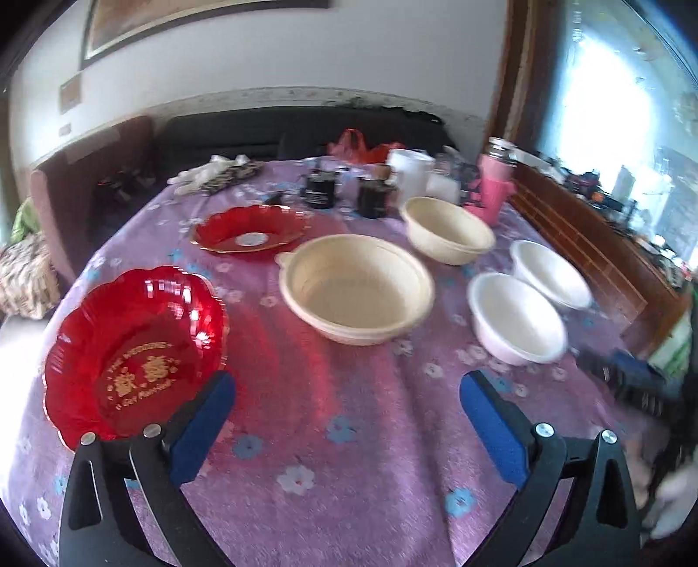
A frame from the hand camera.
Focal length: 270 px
camera to the point at (432, 481) distance pls -> 0.160 m
Let me know the depth of the point at (288, 331). -> 0.255 m
Find the depth of the point at (542, 166). -> 0.972 m
which is nearer, the point at (452, 107) or the point at (358, 491) -> the point at (358, 491)
Find the distance between the point at (122, 322) and the camera. -> 0.208 m
What's the distance to the point at (179, 323) from the camera position? -> 0.233 m
